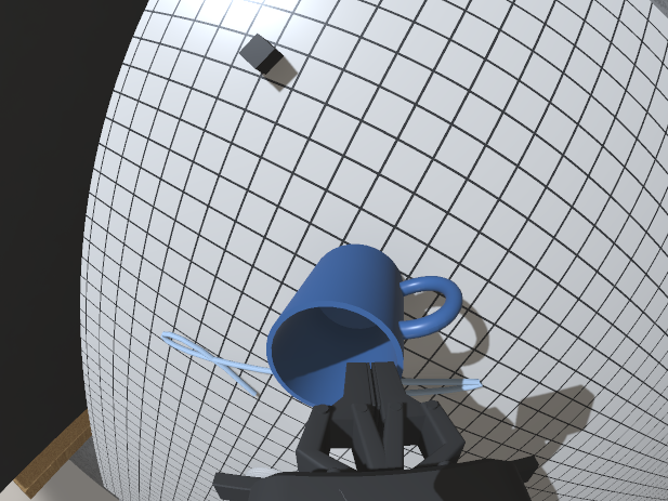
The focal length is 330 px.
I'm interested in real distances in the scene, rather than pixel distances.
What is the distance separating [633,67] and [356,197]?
0.838 feet

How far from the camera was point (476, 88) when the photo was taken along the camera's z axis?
0.19m

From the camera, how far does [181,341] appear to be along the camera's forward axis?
29.4 cm

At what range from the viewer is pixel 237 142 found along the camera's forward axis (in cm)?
23.1

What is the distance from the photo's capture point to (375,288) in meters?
0.17

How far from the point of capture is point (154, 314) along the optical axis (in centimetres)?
29.9

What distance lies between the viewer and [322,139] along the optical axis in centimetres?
21.9

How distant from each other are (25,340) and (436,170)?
76.5 centimetres

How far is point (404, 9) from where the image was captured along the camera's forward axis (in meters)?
0.18

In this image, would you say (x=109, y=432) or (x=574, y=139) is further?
(x=109, y=432)

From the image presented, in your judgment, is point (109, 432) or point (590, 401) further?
point (109, 432)

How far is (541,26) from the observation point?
16.2 centimetres

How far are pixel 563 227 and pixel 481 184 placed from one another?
0.246 ft

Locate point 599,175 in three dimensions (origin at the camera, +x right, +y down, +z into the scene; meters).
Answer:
(0.198, -0.056, 0.184)

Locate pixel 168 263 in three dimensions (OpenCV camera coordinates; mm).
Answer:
(-153, 12, 276)

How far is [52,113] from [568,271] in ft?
2.14
